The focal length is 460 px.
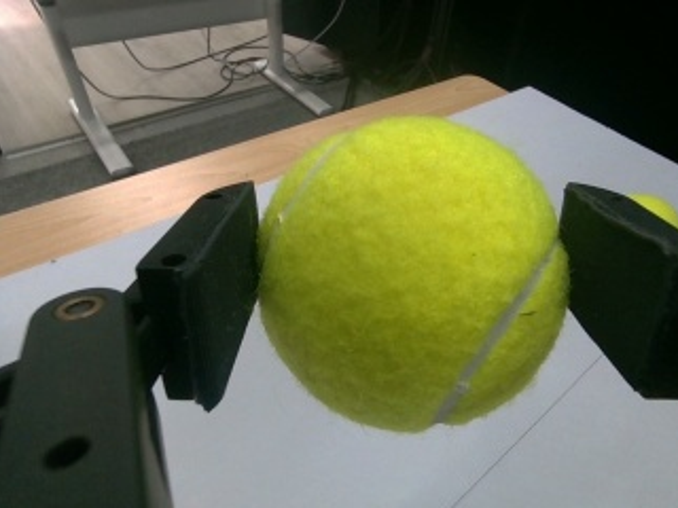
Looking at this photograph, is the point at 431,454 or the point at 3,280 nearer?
the point at 431,454

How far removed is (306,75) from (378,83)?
36.1cm

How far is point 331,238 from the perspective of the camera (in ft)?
0.297

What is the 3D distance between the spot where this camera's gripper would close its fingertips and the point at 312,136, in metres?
0.454

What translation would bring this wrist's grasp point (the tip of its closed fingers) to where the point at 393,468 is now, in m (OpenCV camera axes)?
(0.016, 0.124, 0.145)

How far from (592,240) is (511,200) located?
2.0 cm

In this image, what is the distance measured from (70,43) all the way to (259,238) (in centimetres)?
173.2

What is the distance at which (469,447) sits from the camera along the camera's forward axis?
0.262 metres

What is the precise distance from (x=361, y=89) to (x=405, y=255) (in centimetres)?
211.2

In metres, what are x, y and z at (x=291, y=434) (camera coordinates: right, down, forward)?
(-0.027, 0.103, 0.264)

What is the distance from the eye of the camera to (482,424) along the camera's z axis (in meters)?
0.272

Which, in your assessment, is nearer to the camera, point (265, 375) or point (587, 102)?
point (265, 375)

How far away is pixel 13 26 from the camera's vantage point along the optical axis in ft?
7.577

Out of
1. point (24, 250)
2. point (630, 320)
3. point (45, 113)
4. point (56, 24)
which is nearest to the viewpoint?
point (630, 320)

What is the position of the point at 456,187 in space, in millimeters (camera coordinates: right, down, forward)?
(23, -13, 87)

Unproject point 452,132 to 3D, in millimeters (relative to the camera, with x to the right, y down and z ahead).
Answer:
(24, -26, 97)

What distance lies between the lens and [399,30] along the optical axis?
1.741 meters

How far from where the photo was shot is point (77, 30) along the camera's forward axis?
1471mm

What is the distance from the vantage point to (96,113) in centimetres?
180.7

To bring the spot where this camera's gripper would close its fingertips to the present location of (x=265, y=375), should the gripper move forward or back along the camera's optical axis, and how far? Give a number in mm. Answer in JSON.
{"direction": "forward", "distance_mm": 184}

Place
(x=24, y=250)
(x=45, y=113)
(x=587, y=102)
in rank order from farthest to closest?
(x=45, y=113), (x=587, y=102), (x=24, y=250)

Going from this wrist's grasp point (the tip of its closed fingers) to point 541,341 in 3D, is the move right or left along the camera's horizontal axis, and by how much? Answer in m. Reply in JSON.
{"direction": "right", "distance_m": 0.027}

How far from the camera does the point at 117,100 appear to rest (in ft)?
6.193

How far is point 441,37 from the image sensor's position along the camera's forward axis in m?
1.501

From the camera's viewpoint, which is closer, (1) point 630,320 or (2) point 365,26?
(1) point 630,320

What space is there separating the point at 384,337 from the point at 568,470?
23.6 centimetres

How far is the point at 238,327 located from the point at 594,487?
253mm
